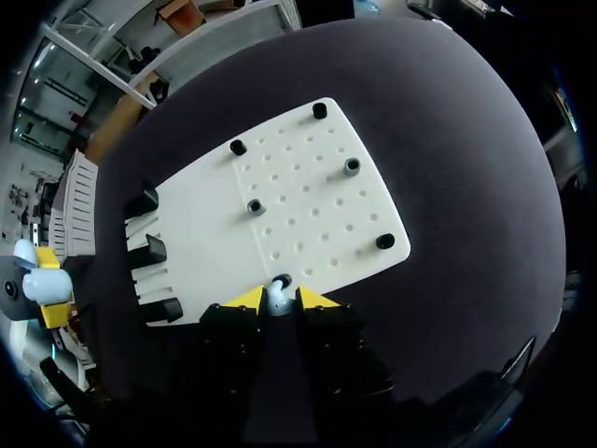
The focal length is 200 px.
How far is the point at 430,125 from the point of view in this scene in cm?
14.2

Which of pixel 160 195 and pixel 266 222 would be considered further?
pixel 160 195

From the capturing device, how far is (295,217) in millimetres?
153

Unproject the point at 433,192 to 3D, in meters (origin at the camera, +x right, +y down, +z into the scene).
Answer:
(0.126, -0.021, 0.135)

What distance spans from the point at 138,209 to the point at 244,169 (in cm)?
13.5

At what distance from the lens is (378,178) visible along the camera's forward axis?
0.143 m

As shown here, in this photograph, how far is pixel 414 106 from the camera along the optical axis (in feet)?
0.487

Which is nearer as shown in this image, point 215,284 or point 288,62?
point 215,284

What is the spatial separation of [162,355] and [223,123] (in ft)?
0.990

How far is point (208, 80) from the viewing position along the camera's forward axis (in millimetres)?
226

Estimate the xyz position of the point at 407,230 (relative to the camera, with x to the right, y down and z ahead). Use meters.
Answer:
(0.096, 0.010, 0.137)

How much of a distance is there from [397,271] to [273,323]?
11.0cm

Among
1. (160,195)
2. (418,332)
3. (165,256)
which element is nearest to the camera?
(418,332)

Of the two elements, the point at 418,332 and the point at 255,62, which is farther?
the point at 255,62

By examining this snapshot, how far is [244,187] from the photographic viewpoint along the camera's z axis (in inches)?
6.62

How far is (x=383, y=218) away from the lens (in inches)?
5.42

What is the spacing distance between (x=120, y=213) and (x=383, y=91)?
391 mm

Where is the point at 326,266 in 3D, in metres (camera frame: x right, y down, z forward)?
(0.030, 0.036, 0.142)

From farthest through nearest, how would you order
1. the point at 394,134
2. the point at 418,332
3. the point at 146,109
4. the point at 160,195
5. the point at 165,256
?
the point at 146,109 → the point at 160,195 → the point at 165,256 → the point at 394,134 → the point at 418,332

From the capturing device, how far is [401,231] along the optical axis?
13.3 cm

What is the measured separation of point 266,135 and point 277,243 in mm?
98

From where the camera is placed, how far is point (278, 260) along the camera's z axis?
5.96 inches

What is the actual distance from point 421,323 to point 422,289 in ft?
0.102
